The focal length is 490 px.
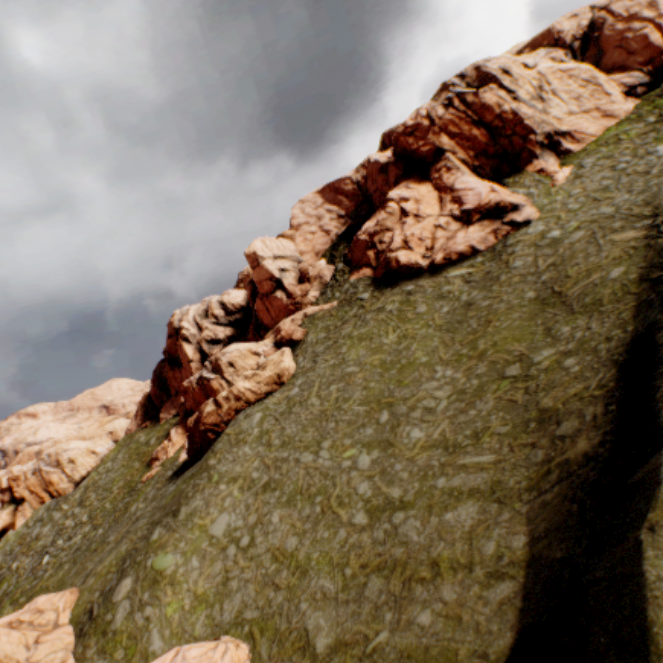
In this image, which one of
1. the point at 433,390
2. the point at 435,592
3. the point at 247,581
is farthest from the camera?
the point at 433,390

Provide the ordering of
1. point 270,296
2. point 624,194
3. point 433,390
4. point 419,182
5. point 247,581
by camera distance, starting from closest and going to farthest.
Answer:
point 247,581 < point 433,390 < point 624,194 < point 419,182 < point 270,296

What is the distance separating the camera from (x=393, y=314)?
122ft

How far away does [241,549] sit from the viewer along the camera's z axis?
23.9 meters

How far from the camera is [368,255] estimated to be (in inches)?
1771

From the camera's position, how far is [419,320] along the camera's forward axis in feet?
114

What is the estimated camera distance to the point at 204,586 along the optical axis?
2269cm

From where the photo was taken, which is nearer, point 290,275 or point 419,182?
point 419,182

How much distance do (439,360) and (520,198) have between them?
17.5 m

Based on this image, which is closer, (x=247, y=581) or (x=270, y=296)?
(x=247, y=581)

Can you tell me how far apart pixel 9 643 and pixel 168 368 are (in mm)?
38864

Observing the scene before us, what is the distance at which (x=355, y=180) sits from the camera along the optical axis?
54260 mm

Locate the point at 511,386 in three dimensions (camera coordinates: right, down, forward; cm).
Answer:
(835, 274, 2407)

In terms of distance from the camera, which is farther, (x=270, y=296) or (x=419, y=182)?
(x=270, y=296)

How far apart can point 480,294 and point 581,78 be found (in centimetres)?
2526

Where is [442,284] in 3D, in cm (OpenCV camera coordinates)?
(789, -322, 3746)

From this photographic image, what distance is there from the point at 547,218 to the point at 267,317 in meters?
26.7

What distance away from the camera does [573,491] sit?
15.7 meters

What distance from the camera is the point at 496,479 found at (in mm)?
19522

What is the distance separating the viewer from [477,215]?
39833mm

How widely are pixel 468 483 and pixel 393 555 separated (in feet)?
13.9

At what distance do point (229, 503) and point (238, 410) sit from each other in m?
9.49

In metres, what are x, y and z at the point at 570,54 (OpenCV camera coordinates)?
(20.65, -24.06, 48.76)
